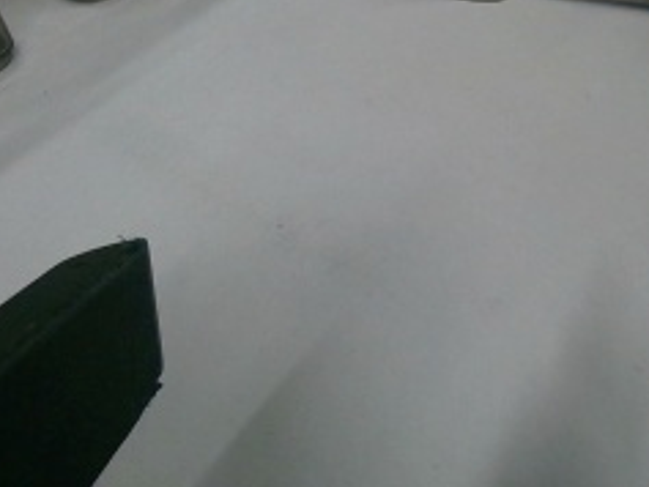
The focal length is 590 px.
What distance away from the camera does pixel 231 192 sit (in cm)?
15.4

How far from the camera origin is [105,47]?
187mm

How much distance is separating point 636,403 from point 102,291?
4.20 inches

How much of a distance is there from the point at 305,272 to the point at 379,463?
0.152 feet

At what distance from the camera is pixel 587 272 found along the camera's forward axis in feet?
0.457

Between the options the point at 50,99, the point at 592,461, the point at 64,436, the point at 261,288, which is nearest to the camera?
the point at 64,436

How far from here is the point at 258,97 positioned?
0.175 metres

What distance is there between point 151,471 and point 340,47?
0.133 meters

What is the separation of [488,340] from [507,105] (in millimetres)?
79

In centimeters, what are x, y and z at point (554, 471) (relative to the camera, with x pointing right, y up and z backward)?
(4.5, -4.5, -11.3)

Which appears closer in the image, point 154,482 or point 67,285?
point 67,285

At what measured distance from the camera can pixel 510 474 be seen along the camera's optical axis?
11.3 cm

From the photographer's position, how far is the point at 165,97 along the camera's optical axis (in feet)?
0.573

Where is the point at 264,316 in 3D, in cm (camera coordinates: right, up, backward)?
(-1.3, -1.6, -13.4)

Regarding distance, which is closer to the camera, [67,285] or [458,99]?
[67,285]

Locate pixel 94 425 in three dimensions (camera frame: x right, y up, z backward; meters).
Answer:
(-0.028, -0.023, -0.078)

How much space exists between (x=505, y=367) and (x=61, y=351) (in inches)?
3.51

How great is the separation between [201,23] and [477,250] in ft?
0.388

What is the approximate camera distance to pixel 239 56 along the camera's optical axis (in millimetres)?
185

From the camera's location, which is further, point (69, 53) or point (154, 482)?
point (69, 53)

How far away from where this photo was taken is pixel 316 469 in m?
0.115

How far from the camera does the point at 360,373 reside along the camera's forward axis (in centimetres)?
12.6

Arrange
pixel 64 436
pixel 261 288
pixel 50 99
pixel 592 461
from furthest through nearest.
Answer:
pixel 50 99, pixel 261 288, pixel 592 461, pixel 64 436
